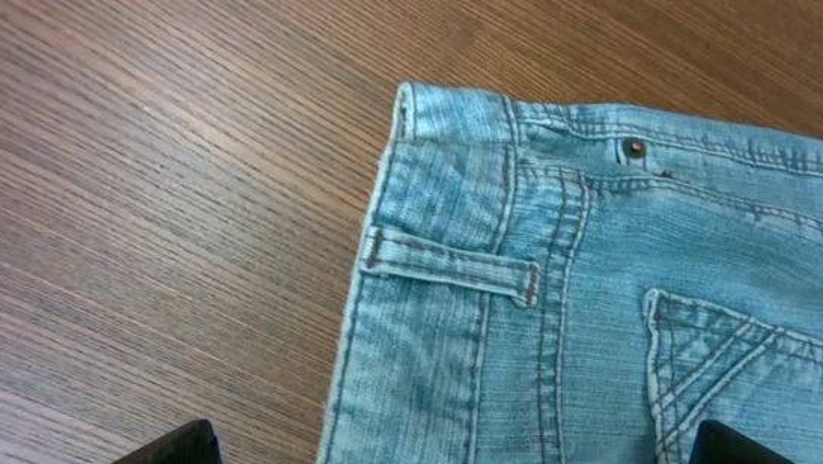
Operator: To aim at the waistband at x=494, y=121, must I shift up or down in what my camera sees?
Robot: Up
Operator: Estimate depth: the back pocket at x=741, y=374. Answer in centimetres.
Robot: 17.9 centimetres
Operator: Do we move right or left to line up with the back pocket at x=741, y=374?
Robot: Right
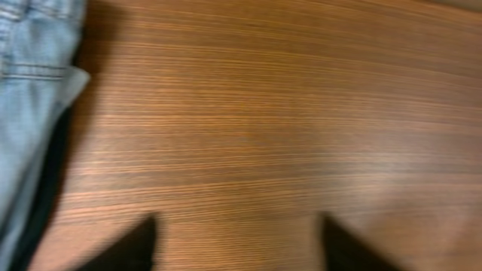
Operator: To aim at the denim at x=42, y=83, must I shift up or down in what my camera sees?
Robot: Up
Operator: Estimate depth: the denim at x=42, y=83. Answer in centimetres.
Robot: 17.5 centimetres
Operator: Do we move right or left to line up with the denim at x=42, y=83?
Robot: Left
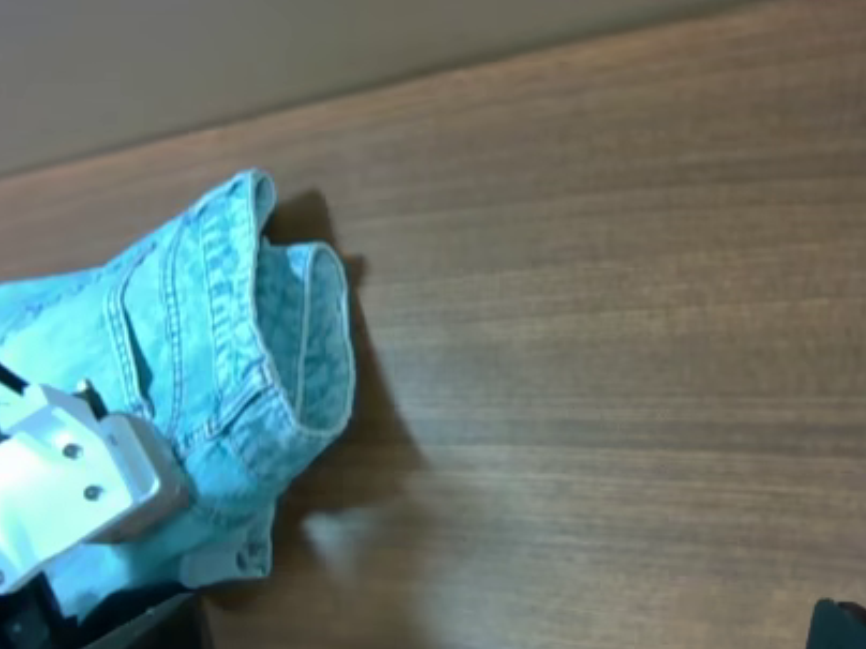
Operator: Estimate depth: the denim at x=200, y=328. Answer in centimetres.
Robot: 33.8 centimetres
Operator: Do we move right or left to line up with the denim at x=200, y=328?
Robot: Left
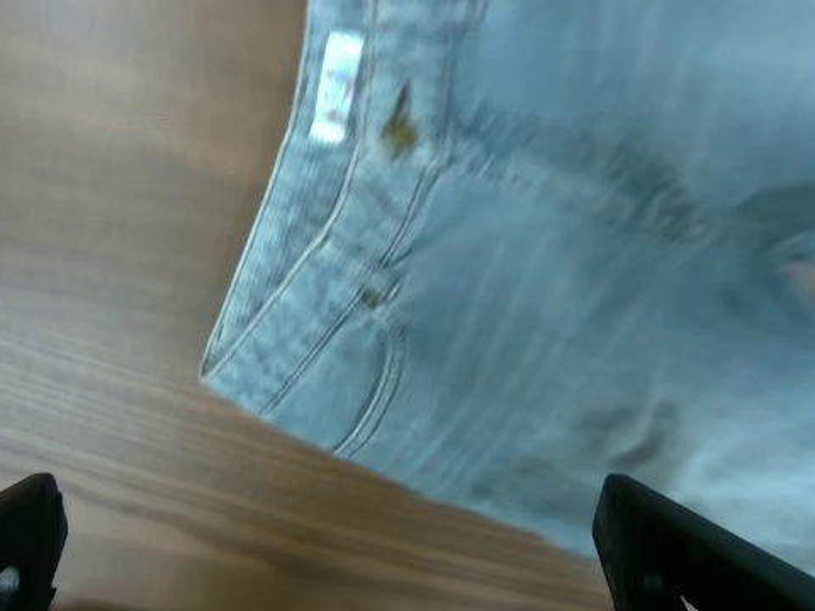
Operator: Estimate depth: the denim shorts at x=520, y=323. Answer in centimetres.
Robot: 33.1 centimetres
Operator: Do we move right or left to line up with the denim shorts at x=520, y=323?
Robot: Right
